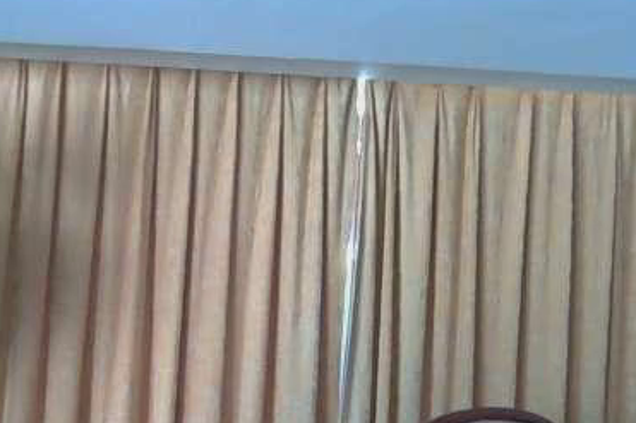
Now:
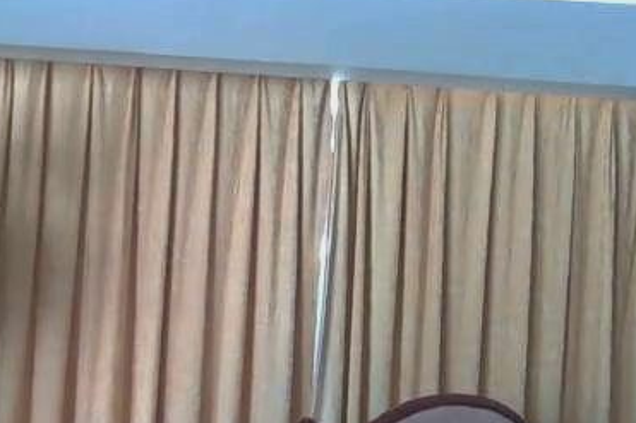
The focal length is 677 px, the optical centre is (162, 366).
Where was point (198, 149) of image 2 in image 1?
[218, 151]
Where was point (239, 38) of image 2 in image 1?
[262, 33]
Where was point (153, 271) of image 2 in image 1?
[171, 278]
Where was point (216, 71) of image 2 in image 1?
[238, 70]
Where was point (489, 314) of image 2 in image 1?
[526, 323]
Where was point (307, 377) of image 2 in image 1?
[333, 389]
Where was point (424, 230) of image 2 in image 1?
[456, 235]
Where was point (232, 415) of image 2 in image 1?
out of view
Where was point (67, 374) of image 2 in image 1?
[81, 385]
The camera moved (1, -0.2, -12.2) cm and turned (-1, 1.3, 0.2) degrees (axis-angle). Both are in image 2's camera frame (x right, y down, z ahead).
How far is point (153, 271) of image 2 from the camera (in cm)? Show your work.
Match in image 1: (171, 278)
Lens distortion: small
Corrected for the turn = (171, 278) rotated by (1, -1.3, -0.2) degrees = (155, 266)
Shift in y = 266 - 271 = -5 px, too small to triangulate
Depth ≈ 273.5 cm
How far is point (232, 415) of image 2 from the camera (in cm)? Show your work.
Match in image 1: out of view, so can't triangulate
Depth ≈ 273.5 cm
